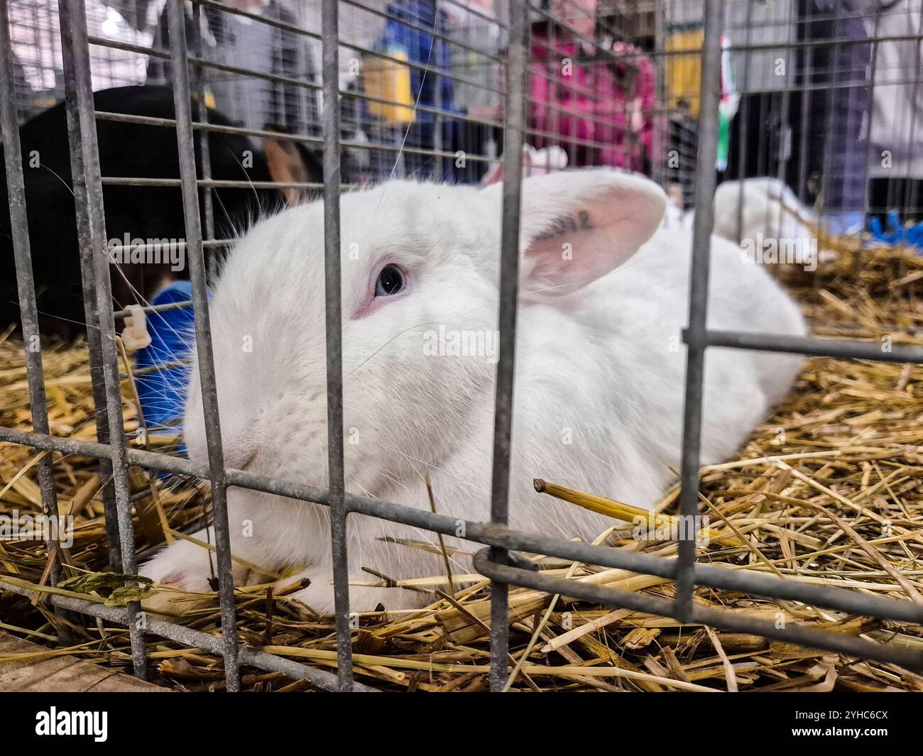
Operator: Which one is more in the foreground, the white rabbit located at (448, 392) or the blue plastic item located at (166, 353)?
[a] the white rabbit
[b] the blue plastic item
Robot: a
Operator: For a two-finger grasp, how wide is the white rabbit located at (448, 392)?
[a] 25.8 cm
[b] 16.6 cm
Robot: b
